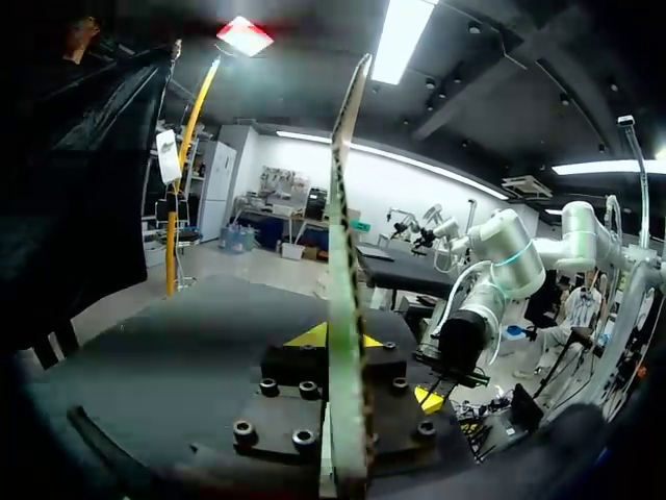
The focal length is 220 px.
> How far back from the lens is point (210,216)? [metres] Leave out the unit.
3.66
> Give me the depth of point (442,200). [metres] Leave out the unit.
4.62
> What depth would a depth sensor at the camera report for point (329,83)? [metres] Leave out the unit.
3.08
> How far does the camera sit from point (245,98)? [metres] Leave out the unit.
3.68
